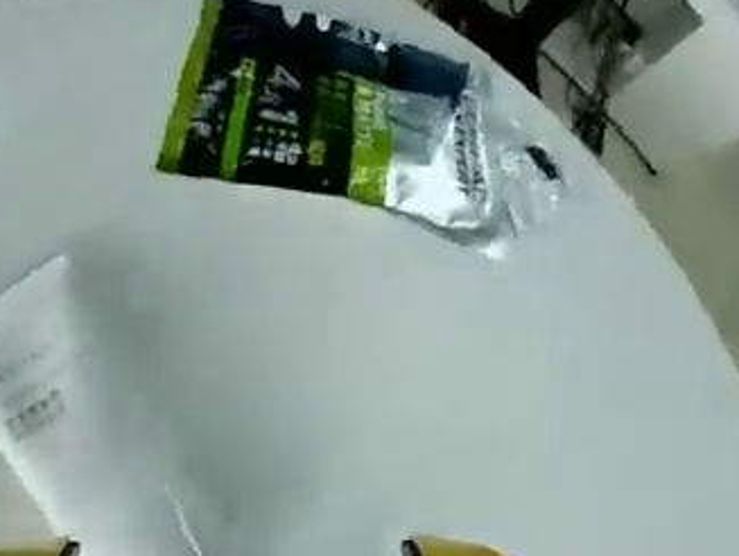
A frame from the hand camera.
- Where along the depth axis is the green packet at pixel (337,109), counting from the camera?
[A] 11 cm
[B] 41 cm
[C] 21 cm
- [C]
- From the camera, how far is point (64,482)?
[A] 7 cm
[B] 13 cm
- [B]
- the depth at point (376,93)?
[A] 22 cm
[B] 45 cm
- [A]
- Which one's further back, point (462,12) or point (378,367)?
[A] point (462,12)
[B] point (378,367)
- [A]
